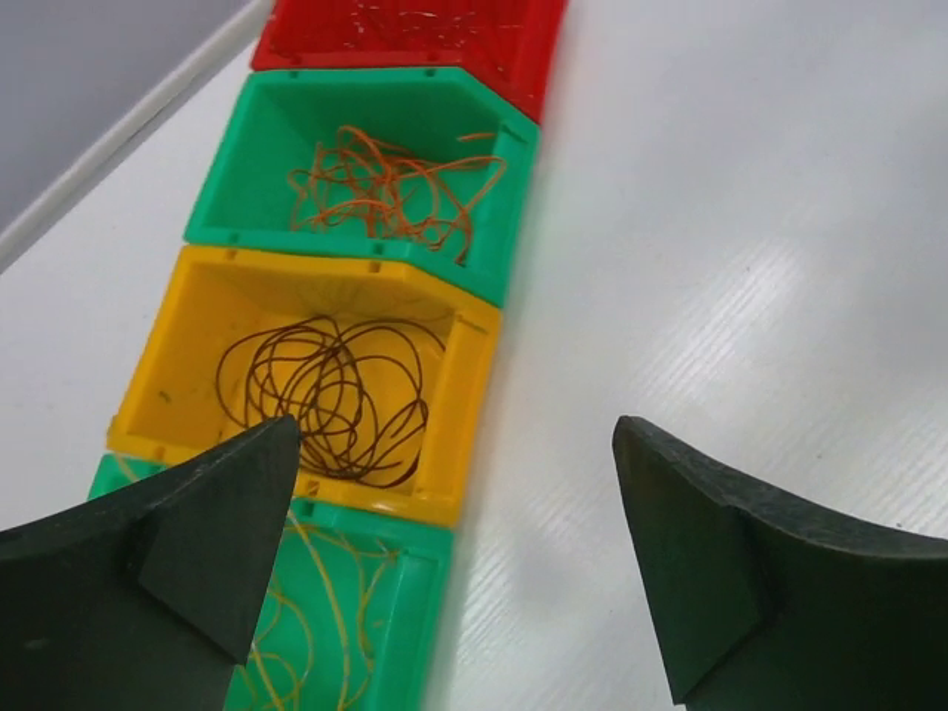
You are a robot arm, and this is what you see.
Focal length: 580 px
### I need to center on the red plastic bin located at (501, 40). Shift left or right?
The answer is right.

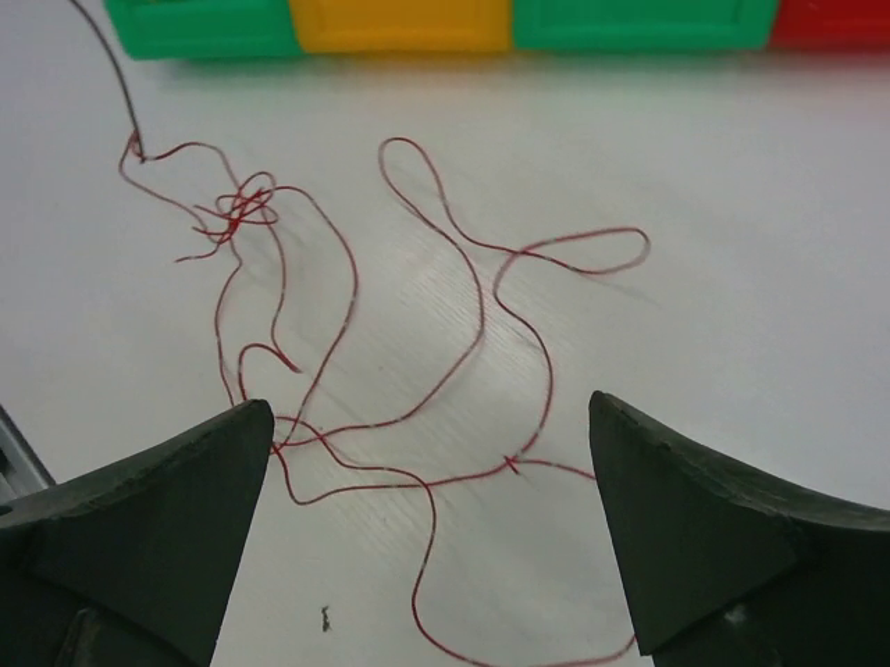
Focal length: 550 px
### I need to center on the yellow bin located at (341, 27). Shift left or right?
The answer is left.

